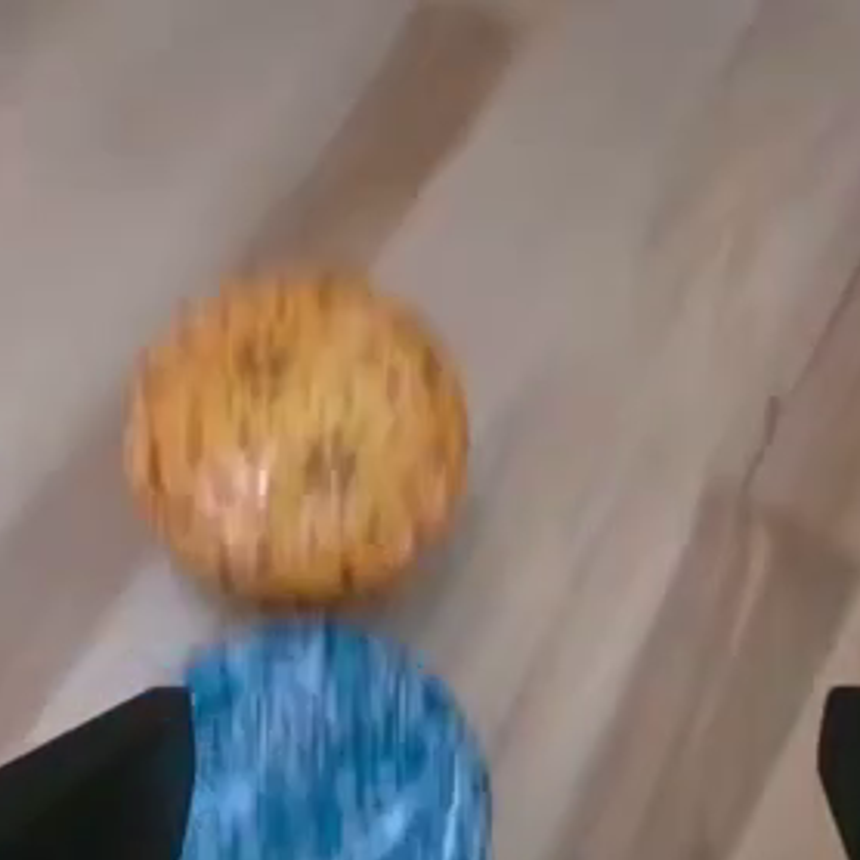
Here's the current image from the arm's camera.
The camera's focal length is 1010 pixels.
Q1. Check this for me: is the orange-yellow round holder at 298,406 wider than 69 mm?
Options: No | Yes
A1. No

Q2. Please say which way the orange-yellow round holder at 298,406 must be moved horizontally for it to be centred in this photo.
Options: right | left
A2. right

